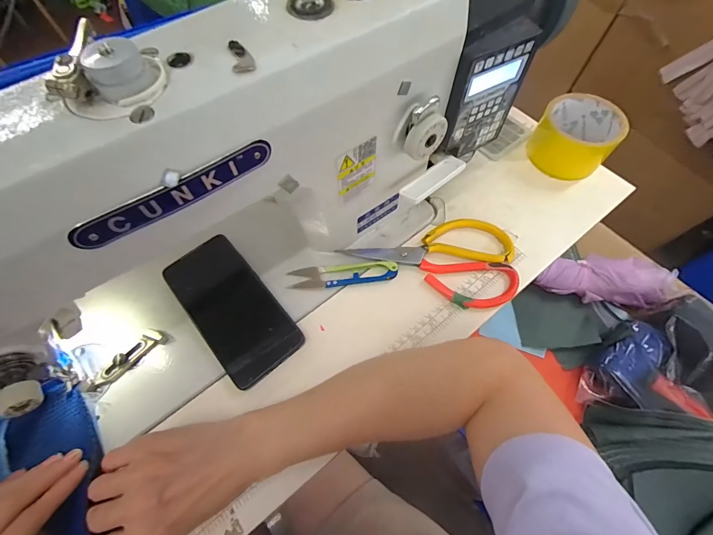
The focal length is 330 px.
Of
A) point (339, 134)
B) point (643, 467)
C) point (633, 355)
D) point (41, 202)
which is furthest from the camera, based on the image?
point (633, 355)

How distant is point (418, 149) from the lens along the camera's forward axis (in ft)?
0.931

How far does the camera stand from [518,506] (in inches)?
7.59

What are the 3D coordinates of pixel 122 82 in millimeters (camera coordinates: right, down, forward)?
(-117, -93, 167)

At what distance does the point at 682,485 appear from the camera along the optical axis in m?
0.430

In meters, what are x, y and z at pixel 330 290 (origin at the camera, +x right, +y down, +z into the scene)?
(-0.028, 0.025, 0.365)

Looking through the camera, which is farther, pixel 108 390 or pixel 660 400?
pixel 660 400

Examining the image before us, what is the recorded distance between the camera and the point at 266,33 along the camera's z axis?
0.197 m

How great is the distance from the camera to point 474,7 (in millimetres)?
237

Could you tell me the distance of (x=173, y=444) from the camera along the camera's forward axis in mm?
251

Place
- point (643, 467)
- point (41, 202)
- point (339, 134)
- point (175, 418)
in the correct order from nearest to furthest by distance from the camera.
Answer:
point (41, 202) < point (339, 134) < point (175, 418) < point (643, 467)

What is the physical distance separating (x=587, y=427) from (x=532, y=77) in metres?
1.080

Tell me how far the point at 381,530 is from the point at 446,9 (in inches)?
20.71

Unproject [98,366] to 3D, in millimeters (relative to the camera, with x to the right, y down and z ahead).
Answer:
(-256, 98, 331)

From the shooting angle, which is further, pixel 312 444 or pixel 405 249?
pixel 405 249

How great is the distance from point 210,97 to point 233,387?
0.253 meters

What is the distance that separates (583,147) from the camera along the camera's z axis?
1.283 feet

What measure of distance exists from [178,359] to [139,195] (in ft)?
0.672

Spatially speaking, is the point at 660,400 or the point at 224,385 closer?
the point at 224,385

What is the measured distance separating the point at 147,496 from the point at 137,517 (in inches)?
0.49

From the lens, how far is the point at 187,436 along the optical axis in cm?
25.7

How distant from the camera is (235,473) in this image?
0.255 metres

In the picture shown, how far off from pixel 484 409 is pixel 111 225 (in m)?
0.276
